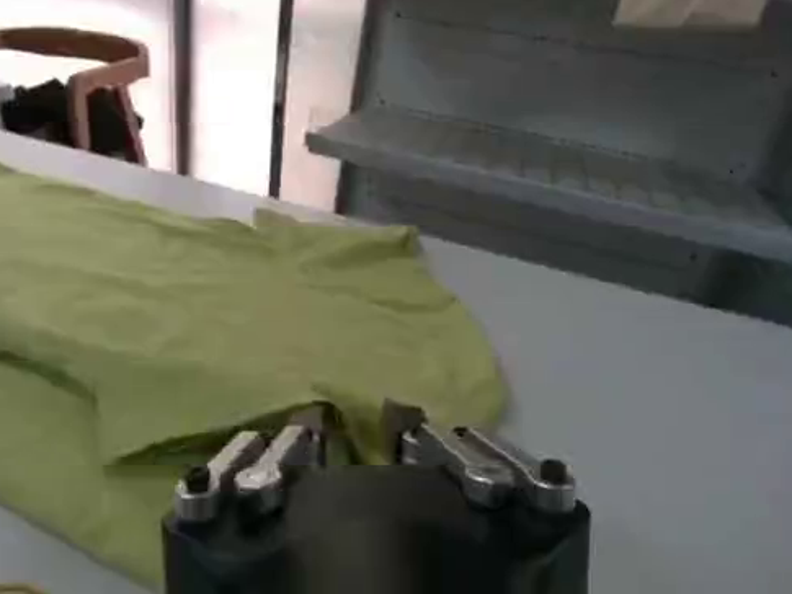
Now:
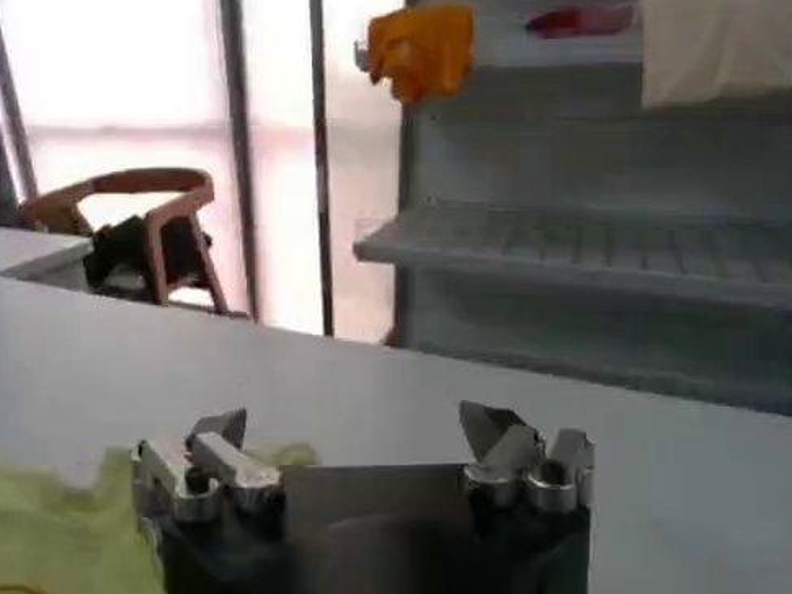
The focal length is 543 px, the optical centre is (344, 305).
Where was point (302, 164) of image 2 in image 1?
[249, 47]
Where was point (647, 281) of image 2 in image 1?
[585, 202]
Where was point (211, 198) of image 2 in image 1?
[146, 73]
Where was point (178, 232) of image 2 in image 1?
[105, 102]
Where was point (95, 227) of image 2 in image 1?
[5, 89]
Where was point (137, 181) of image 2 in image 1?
[58, 43]
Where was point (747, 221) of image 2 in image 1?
[676, 161]
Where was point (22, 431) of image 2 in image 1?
out of view
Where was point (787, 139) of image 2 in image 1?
[726, 86]
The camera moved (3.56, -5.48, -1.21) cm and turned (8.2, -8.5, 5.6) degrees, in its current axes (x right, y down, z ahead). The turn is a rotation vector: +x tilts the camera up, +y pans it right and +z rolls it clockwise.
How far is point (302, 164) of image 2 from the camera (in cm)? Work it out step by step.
Same point in image 1: (249, 47)
Lens distortion: small
Without the rotation = (249, 47) rotated by (-8.2, 8.5, -5.6) degrees = (314, 146)
Parallax in y = 146 - 164 = -18 px
Pixels from centre = 146 - 305 = -159 px
Depth = (focal length × move down - pixels from centre × move ahead) / parallax = (543 × (-5.48) - (-159) × (-1.21)) / (-18) = (-2975.64 - 192.39) / (-18) = -3168.03 / (-18) = 176.0 cm
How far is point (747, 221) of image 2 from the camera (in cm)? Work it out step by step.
Same point in image 1: (676, 161)
Lens distortion: small
Without the rotation = (676, 161) rotated by (-8.2, 8.5, -5.6) degrees = (771, 193)
Parallax in y = 193 - 221 = -28 px
Pixels from centre = 193 - 305 = -112 px
Depth = (focal length × move down - pixels from centre × move ahead) / parallax = (543 × (-5.48) - (-112) × (-1.21)) / (-28) = (-2975.64 - 135.52) / (-28) = -3111.16 / (-28) = 111.1 cm
